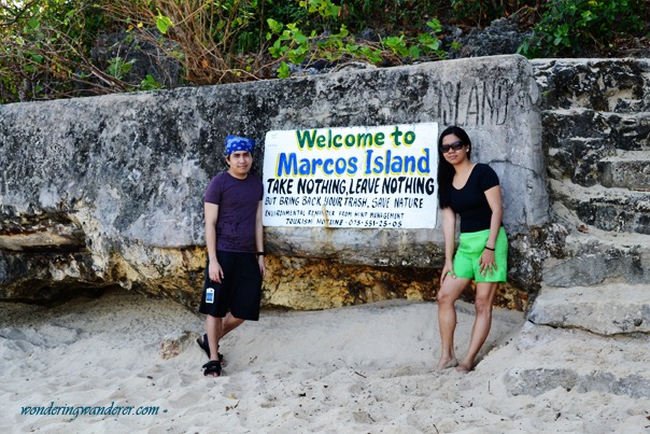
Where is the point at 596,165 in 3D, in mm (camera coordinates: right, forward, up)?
(1655, 4250, 315)

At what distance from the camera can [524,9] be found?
6.42 metres

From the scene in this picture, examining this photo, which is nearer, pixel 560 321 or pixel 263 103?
pixel 560 321

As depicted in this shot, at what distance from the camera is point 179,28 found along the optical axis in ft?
19.2

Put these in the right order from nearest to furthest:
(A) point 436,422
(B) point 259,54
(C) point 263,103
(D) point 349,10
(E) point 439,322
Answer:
(A) point 436,422
(E) point 439,322
(C) point 263,103
(B) point 259,54
(D) point 349,10

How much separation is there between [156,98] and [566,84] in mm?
2841

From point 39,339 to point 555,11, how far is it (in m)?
4.93

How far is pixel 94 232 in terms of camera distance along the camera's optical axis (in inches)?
203

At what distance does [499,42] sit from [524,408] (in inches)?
146

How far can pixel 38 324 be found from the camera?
587cm

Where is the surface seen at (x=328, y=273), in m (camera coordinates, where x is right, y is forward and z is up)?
(0.03, 4.85, -0.39)

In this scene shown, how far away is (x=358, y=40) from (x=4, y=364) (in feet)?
13.2

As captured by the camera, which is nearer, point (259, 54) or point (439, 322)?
point (439, 322)

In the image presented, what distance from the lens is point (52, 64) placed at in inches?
268

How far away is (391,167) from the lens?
4.38 m

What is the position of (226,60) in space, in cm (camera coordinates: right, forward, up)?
(-85, 602, 135)

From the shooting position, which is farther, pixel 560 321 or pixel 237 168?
pixel 237 168

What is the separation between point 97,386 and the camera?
4.45 meters

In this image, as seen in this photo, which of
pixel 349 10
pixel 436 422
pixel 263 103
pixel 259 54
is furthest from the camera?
pixel 349 10

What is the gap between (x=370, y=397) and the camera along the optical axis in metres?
3.68

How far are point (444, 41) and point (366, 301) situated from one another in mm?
2997

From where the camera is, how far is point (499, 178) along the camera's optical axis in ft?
13.4

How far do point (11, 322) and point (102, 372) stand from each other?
1688 millimetres
